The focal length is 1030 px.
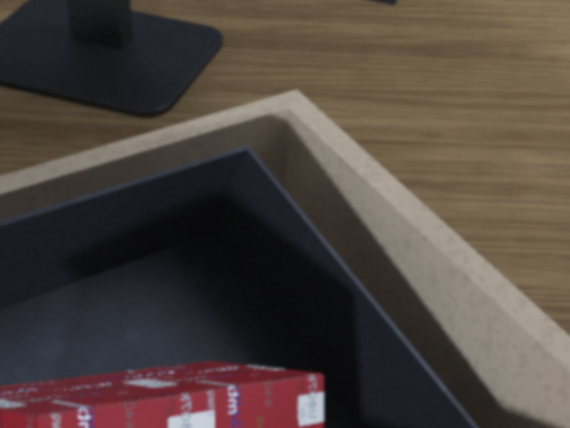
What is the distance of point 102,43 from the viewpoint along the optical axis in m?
1.009

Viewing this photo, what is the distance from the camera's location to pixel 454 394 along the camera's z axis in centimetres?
48.6

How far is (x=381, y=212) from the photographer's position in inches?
19.47

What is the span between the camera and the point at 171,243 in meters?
0.508

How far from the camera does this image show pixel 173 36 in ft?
3.377
